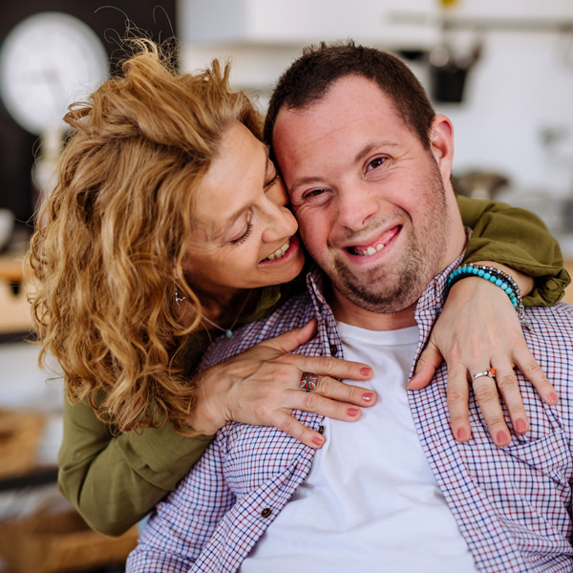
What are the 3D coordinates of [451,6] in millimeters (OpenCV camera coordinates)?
(868, -1476, 3494)

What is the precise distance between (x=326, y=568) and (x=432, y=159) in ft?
2.52

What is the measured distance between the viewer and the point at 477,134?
3.83 metres

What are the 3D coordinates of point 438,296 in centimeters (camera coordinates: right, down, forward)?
(29, 2, 127)

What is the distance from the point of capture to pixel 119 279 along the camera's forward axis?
3.70ft

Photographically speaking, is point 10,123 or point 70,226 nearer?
point 70,226

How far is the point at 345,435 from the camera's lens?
47.7 inches

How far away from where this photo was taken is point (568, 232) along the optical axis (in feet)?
11.2

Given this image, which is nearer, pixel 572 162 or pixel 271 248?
pixel 271 248

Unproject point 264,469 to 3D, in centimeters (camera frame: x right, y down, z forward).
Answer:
(-4, 34, 122)

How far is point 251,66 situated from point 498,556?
3085 millimetres

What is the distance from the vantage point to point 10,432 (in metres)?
2.65

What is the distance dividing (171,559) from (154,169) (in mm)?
776

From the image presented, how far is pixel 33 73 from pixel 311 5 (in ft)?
4.64

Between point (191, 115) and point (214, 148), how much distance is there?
0.07 m

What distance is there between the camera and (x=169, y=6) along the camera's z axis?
341 cm

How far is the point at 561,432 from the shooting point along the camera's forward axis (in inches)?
43.2

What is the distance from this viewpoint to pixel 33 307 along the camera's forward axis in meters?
1.33

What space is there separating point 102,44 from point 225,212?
8.54 ft

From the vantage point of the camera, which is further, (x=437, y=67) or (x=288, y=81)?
(x=437, y=67)

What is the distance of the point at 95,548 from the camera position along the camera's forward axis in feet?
7.40
